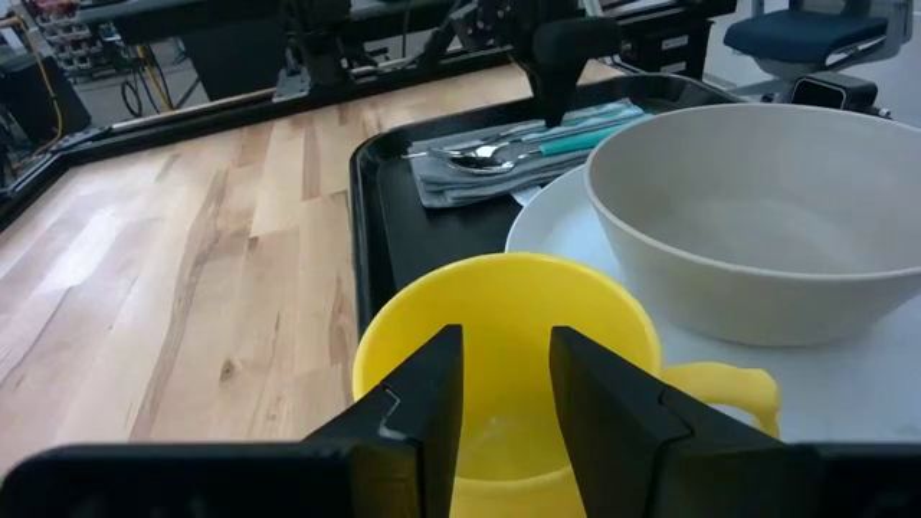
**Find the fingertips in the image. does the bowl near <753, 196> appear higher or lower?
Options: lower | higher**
higher

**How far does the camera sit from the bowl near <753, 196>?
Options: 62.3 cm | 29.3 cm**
29.3 cm

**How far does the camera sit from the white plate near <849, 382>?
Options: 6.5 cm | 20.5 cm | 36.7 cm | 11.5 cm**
20.5 cm

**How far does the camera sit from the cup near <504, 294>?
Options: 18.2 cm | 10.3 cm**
18.2 cm

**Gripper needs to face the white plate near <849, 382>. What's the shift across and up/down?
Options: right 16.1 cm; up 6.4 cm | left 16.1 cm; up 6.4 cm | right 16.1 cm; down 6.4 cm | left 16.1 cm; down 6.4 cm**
right 16.1 cm; down 6.4 cm

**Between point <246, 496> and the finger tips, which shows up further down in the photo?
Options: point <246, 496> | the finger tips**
point <246, 496>

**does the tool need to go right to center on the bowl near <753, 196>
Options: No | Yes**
Yes

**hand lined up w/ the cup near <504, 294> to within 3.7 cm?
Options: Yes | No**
Yes

